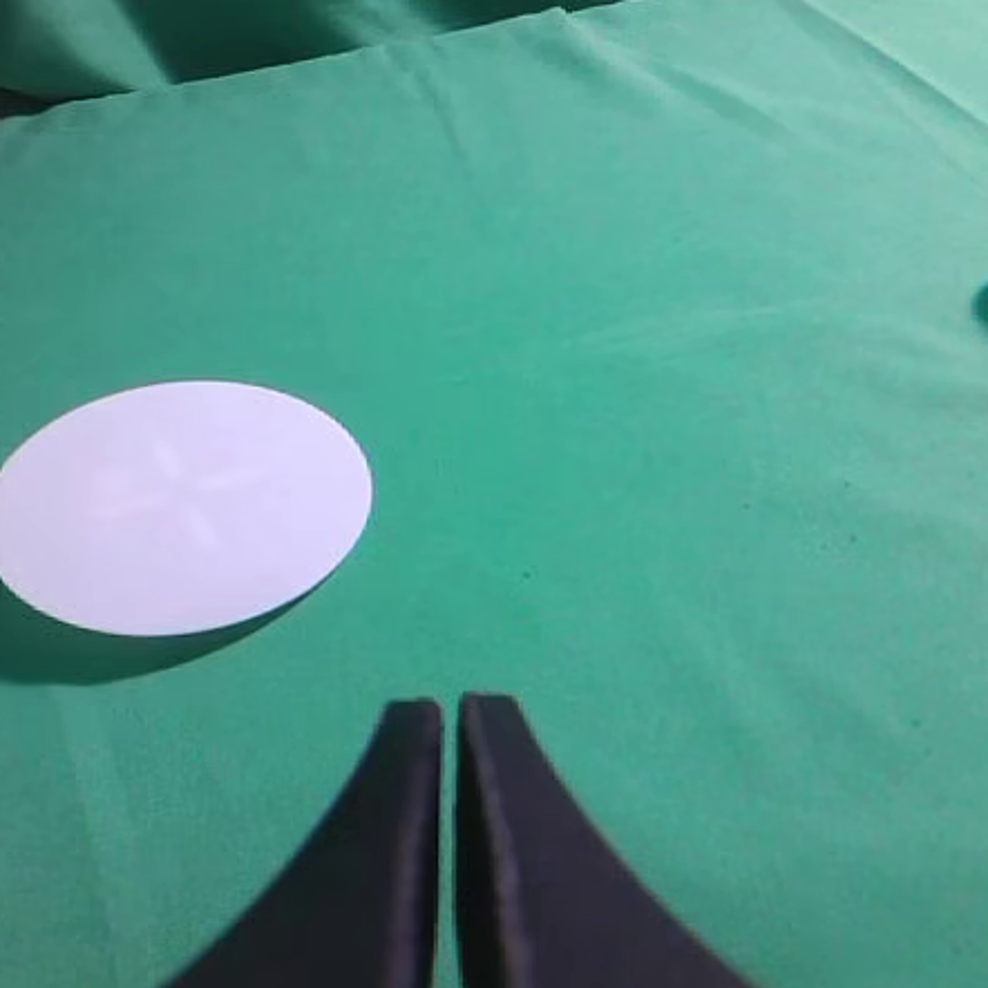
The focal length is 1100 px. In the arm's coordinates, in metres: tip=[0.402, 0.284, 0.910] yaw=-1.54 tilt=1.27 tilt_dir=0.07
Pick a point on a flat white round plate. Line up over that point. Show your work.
Flat white round plate: at (175, 506)
Going straight down, the gripper lands: below the image
Gap right in the image ≈ -0.097 m
Gap up in the image ≈ 0.189 m
Image right, in the arm's axes = (cos(yaw), sin(yaw)) = (cos(-1.54), sin(-1.54)) = (0.031, -1.000)
Image up, in the arm's axes = (-sin(yaw), cos(yaw)) = (1.000, 0.031)
Move = gap right × image right + gap up × image up = -0.097 × (0.031, -1.000) + 0.189 × (1.000, 0.031) = (0.186, 0.103) m
Target = tip + move = (0.402, 0.284) + (0.186, 0.103) = (0.588, 0.387) m
Distance to move = √(0.186² + 0.103²) = 0.213 m
Lined up to begin with (within 0.02 m)? 0.213 ≥ 0.02, so no
